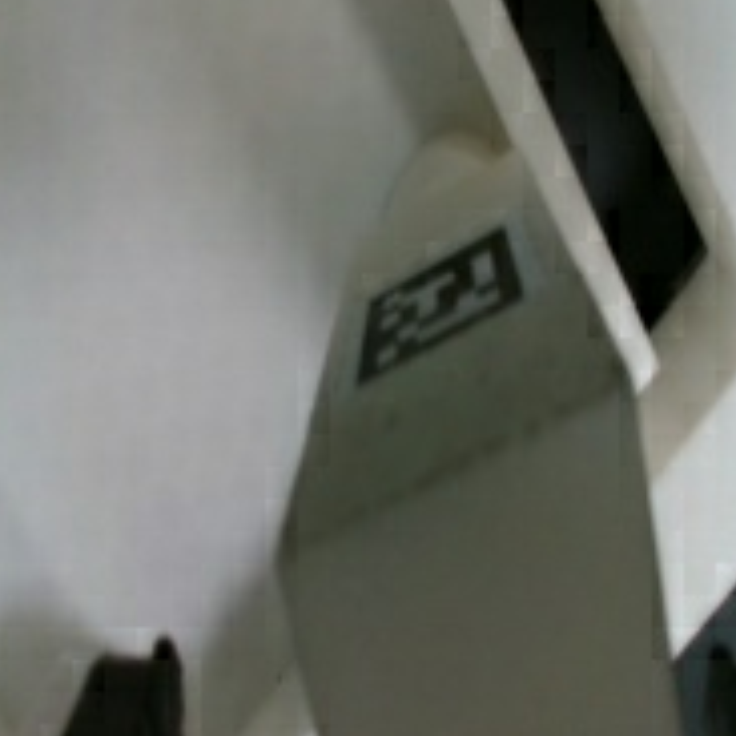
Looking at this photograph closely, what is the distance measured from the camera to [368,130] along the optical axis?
0.138 metres

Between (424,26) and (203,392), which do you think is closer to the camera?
(424,26)

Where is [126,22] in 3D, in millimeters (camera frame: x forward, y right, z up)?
(139, -51, 42)

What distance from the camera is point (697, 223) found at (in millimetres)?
124

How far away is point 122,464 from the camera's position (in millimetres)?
158

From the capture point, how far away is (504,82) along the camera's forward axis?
119 mm

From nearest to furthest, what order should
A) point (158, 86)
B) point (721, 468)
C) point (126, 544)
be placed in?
point (721, 468) < point (158, 86) < point (126, 544)

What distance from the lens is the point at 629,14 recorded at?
4.23 inches

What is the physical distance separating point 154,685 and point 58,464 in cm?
9.3

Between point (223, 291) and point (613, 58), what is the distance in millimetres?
89

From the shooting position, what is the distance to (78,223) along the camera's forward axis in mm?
148

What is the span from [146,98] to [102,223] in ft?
0.065

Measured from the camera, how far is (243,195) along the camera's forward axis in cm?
14.3

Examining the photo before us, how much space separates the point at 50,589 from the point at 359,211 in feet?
0.315

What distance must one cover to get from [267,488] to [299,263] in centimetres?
3.3

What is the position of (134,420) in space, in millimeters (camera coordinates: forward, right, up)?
(156, -56, -7)

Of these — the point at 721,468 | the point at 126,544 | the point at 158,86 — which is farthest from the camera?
the point at 126,544

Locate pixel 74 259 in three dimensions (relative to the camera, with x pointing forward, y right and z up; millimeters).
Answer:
(150, -67, 14)

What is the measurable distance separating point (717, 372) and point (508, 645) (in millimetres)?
77

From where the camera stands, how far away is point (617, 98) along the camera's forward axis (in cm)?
12.8

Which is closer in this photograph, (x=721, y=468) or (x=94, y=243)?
(x=721, y=468)

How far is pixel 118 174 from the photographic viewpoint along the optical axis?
0.476ft

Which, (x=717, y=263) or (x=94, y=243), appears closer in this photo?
(x=717, y=263)
